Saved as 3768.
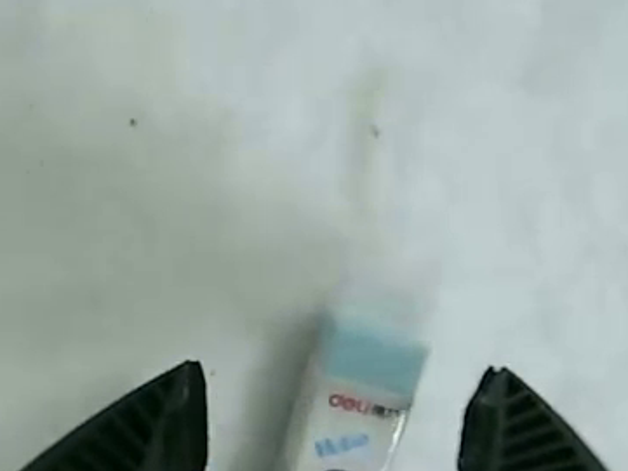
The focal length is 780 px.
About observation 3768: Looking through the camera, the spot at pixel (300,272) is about 14 cm away.
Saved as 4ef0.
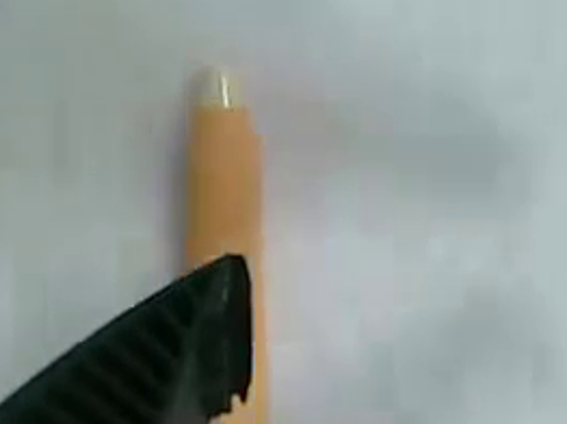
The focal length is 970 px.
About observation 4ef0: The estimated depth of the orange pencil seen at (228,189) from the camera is 15 cm.
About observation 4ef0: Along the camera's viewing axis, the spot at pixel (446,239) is 15 cm out.
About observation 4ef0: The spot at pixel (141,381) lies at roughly 11 cm from the camera.
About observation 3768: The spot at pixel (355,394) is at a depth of 14 cm.
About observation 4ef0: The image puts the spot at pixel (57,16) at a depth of 15 cm.
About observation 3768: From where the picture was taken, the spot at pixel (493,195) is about 14 cm away.
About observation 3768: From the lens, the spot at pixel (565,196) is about 15 cm away.
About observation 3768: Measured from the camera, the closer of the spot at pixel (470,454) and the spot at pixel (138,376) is the spot at pixel (470,454).
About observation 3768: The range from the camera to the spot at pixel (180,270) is 14 cm.
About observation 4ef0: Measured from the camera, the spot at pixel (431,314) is 16 cm away.
